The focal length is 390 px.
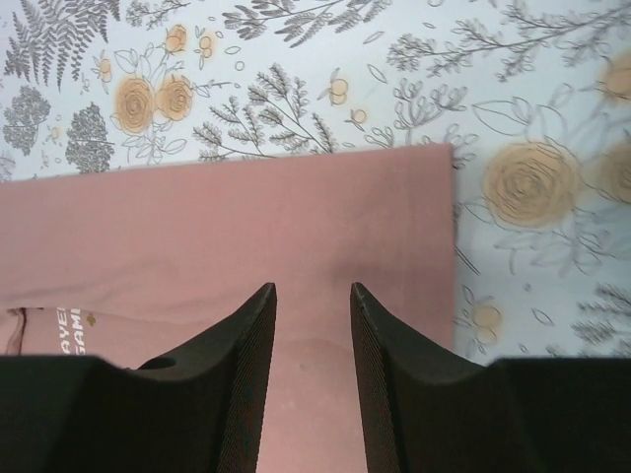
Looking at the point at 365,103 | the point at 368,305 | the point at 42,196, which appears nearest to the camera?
the point at 368,305

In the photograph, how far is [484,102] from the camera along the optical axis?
0.588 feet

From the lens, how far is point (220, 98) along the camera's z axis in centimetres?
24.5

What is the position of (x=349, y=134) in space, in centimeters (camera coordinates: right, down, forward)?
(1.8, -5.8, 21.0)

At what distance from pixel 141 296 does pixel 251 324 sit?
225 mm

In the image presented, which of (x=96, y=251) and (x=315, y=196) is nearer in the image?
(x=315, y=196)

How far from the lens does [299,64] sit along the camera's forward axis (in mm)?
219

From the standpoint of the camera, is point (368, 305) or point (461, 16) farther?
point (461, 16)

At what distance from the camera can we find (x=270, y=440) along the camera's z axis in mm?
253

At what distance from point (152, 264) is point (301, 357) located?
0.13 meters

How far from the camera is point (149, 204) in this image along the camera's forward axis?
0.28 m

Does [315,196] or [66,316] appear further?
[66,316]

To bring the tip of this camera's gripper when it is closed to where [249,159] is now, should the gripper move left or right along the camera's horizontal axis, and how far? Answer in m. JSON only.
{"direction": "left", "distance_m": 0.039}

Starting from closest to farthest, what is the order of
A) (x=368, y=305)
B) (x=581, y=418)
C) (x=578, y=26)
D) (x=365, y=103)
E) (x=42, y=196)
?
(x=581, y=418) → (x=368, y=305) → (x=578, y=26) → (x=365, y=103) → (x=42, y=196)

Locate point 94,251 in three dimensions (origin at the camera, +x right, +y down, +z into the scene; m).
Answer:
(-0.179, 0.009, 0.310)

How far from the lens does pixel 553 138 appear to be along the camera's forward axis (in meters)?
0.17

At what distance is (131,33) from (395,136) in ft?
0.69

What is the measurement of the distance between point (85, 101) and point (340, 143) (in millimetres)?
222

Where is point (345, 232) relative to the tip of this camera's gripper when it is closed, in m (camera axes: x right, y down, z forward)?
(0.018, -0.024, 0.067)

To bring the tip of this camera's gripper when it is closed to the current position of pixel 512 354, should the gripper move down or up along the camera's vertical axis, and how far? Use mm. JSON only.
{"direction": "down", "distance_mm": 35}

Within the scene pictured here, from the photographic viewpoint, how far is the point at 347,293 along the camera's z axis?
0.22 meters

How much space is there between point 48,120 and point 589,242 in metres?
0.39

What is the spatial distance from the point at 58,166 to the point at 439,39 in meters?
0.31

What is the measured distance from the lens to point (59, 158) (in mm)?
323

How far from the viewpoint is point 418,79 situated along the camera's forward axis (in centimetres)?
19.1

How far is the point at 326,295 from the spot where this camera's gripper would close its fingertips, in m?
0.08

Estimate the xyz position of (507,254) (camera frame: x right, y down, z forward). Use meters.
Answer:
(0.090, 0.007, 0.182)
